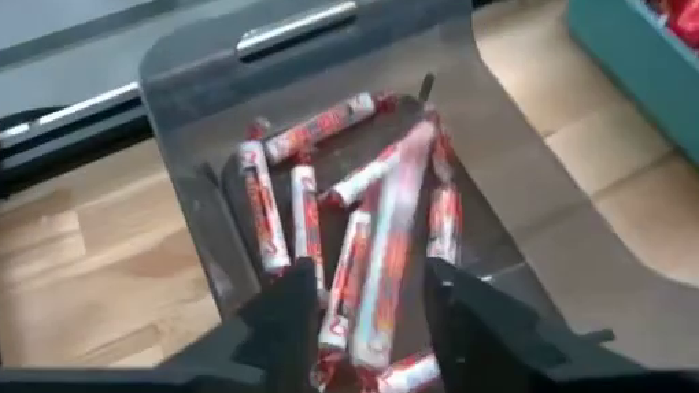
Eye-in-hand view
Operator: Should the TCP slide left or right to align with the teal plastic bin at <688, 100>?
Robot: It's right for the teal plastic bin.
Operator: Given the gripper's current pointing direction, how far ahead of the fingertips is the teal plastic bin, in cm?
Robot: About 11.9 cm.
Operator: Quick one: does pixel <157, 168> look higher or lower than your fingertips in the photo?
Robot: Pixel <157, 168> is higher in the photo.
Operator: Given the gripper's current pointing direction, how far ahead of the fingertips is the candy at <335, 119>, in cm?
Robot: About 13.5 cm, forward only.
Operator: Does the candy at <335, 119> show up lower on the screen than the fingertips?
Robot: No.
